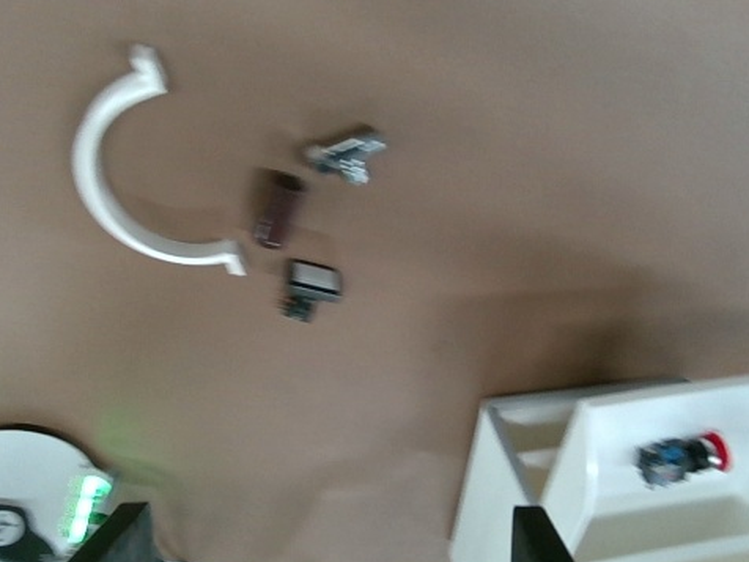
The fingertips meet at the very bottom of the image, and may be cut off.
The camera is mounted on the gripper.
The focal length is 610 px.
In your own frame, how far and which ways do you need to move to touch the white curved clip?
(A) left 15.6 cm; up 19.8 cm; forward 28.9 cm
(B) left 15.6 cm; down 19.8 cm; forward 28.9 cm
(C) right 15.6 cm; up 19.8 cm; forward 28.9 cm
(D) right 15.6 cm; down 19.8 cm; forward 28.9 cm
A
